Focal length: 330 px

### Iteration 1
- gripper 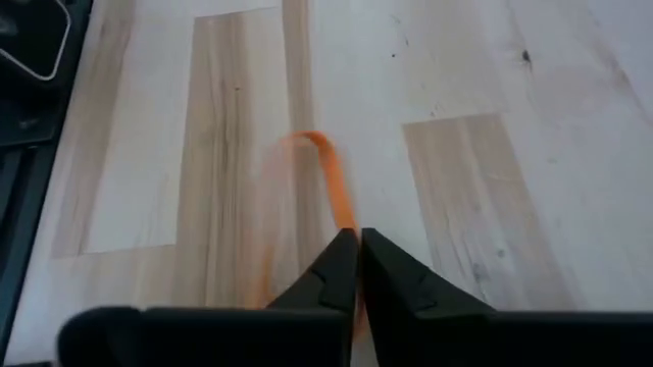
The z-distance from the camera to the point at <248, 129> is 12.1 cm.
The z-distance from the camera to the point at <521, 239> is 9.9 cm.
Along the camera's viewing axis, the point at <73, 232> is 11.3 cm out.

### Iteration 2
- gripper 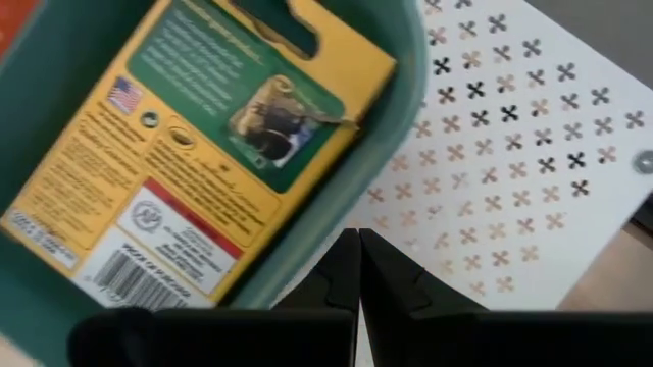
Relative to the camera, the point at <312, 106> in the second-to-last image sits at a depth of 12.1 cm.
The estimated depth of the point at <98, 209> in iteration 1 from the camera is 11.5 cm.
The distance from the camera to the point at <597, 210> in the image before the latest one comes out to 10.0 cm.
